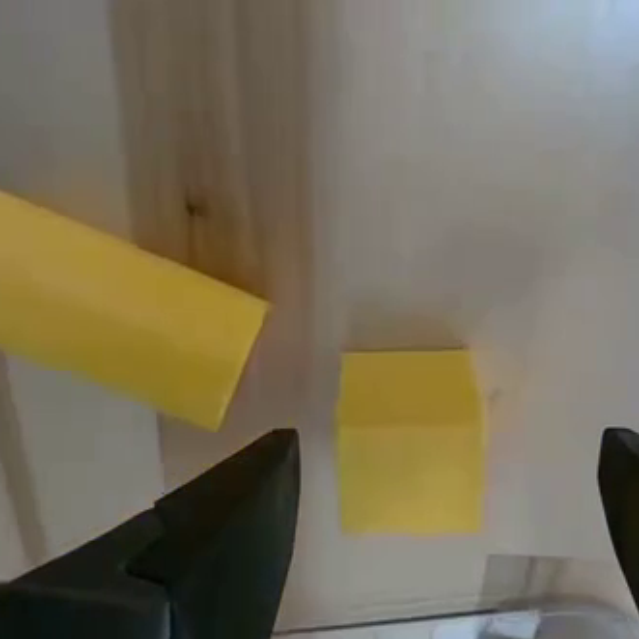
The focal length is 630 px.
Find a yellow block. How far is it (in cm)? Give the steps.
Pixel: (43, 288)
Endpoints: (55, 366), (107, 236)
Size in the image = sqrt((107 - 55)**2 + (366 - 236)**2) = 140 px
True size ~ 2.7 cm
Distance from the camera = focal length * true size / size in the image = 630 * 2.7 / 140 = 12.2 cm
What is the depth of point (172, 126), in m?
0.125
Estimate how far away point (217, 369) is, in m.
0.121
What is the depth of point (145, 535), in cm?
6.9
